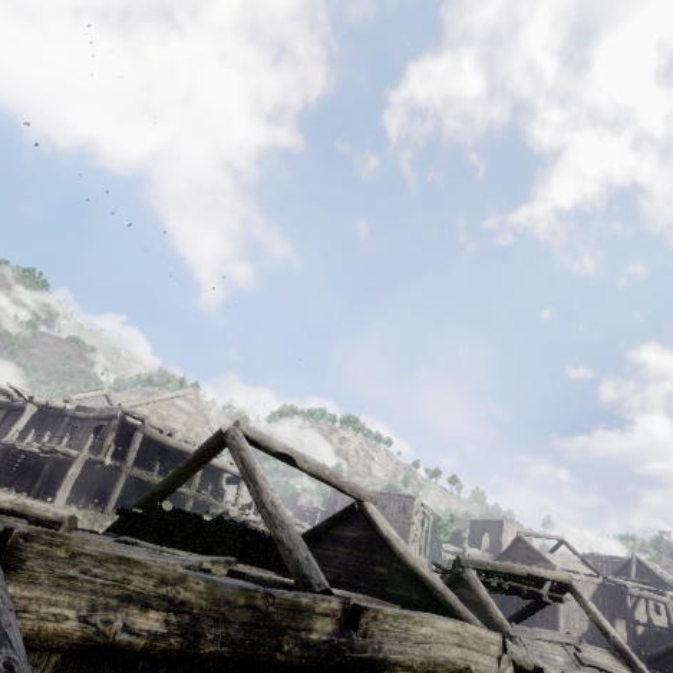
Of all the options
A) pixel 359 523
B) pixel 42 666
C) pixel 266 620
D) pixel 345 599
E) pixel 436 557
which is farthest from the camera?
pixel 436 557

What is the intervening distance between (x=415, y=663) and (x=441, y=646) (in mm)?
825

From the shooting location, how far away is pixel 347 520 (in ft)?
43.2

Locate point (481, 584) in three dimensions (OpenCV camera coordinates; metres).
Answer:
(5.32, 9.12, 15.94)

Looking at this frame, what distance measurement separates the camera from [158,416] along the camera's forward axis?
27.7 meters

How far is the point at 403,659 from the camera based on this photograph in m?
6.68

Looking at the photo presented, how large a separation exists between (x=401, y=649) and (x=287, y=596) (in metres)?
2.48

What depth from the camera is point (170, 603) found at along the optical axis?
4.67m

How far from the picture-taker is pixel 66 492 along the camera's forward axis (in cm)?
1997

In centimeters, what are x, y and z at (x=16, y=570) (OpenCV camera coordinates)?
(-268, 199, 383)

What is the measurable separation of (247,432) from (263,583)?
4003 millimetres

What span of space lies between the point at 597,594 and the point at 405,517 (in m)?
18.7

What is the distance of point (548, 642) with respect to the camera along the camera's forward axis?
45.9 feet

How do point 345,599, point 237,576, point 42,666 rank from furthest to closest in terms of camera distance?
point 237,576, point 345,599, point 42,666

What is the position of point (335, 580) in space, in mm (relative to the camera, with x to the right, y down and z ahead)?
(-15, 6784, 12222)

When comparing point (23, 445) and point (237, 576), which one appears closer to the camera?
point (237, 576)

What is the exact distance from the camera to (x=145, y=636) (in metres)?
4.33

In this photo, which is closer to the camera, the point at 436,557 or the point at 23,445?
the point at 23,445

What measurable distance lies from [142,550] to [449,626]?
5406 millimetres

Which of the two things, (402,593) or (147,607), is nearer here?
(147,607)

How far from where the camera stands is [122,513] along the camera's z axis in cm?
1161

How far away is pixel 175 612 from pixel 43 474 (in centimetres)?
2089

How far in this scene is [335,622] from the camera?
6.08 meters
